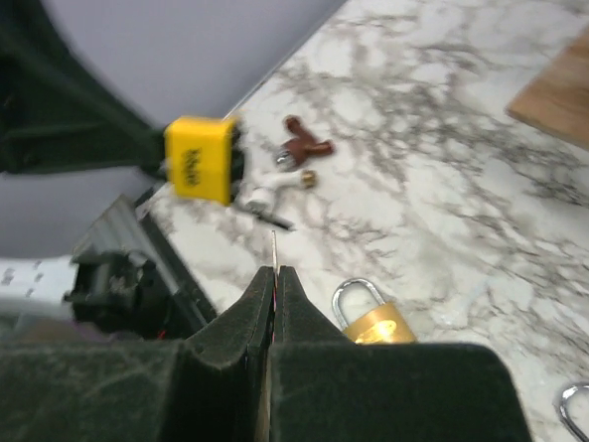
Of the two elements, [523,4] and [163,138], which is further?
[523,4]

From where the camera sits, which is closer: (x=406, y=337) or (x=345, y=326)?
(x=406, y=337)

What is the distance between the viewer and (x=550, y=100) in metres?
0.451

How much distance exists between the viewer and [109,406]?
3.1 cm

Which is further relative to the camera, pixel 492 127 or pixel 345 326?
pixel 492 127

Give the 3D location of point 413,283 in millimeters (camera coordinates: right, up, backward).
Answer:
(133, -70, -434)

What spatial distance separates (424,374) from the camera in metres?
0.033

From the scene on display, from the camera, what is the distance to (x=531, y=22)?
1.733ft

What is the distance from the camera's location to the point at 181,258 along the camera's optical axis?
1.995 feet

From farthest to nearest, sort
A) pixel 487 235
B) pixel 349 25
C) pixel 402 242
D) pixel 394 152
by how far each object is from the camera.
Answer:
1. pixel 349 25
2. pixel 394 152
3. pixel 402 242
4. pixel 487 235

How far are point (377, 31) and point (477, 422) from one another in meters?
0.722

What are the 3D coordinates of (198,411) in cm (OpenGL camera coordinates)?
(-1.1, -2.1, -4.2)

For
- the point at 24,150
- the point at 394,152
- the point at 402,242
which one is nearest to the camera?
the point at 24,150

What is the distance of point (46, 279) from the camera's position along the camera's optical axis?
0.439 meters

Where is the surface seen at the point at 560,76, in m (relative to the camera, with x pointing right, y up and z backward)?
(0.316, 0.171, -0.458)

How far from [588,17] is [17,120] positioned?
63.0 centimetres

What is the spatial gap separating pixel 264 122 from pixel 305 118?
0.079 meters

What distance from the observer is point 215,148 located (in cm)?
20.3

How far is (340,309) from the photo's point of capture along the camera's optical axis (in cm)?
45.7

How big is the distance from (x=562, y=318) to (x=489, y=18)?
0.439 metres

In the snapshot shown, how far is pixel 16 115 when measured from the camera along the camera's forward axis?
20.1 centimetres

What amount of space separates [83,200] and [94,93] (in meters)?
0.582

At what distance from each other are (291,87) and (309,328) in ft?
2.131
